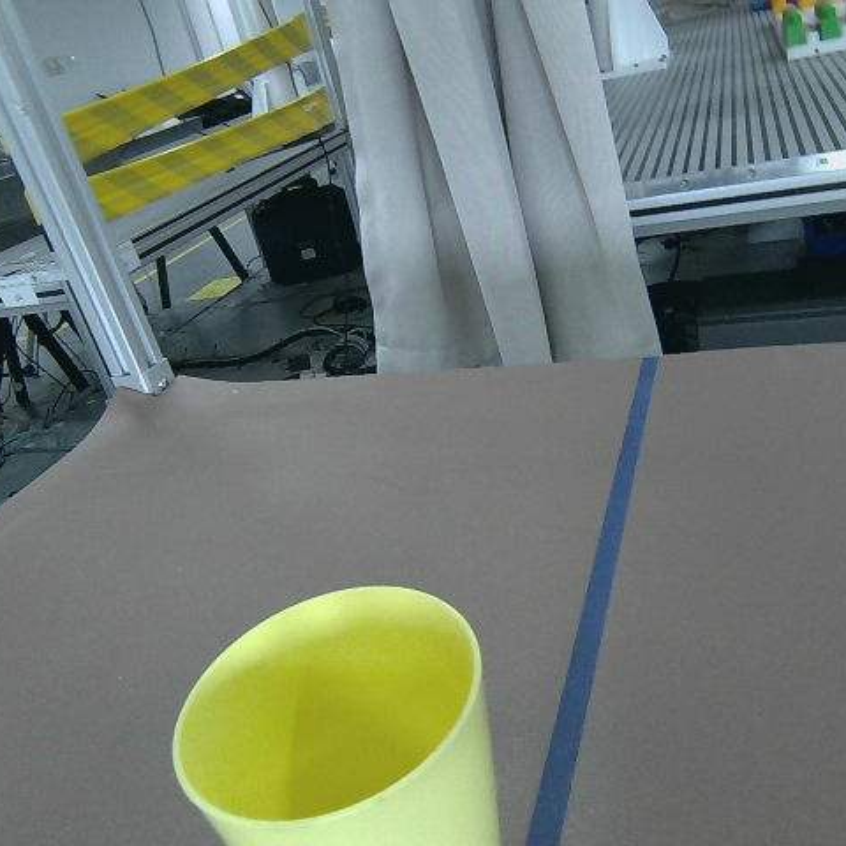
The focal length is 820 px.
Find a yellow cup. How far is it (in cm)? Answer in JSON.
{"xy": [335, 730], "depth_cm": 24.2}
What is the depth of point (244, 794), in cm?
21.5
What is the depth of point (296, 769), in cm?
23.6
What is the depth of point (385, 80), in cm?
102.0
